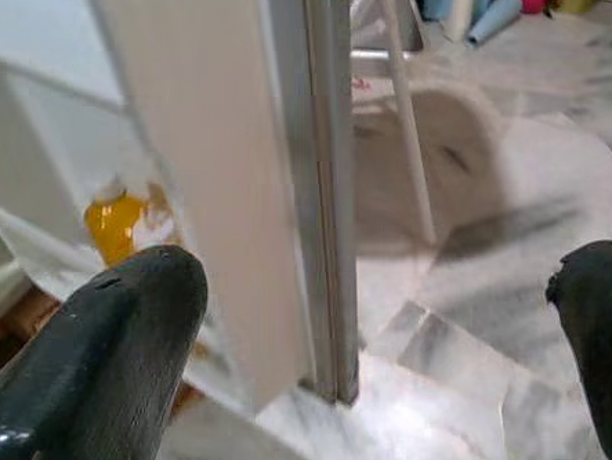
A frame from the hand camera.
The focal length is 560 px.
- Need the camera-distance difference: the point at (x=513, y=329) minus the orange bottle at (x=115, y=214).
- 43.2 centimetres
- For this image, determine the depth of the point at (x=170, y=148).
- 34.0 centimetres
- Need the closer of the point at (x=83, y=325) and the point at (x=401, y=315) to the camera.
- the point at (x=83, y=325)
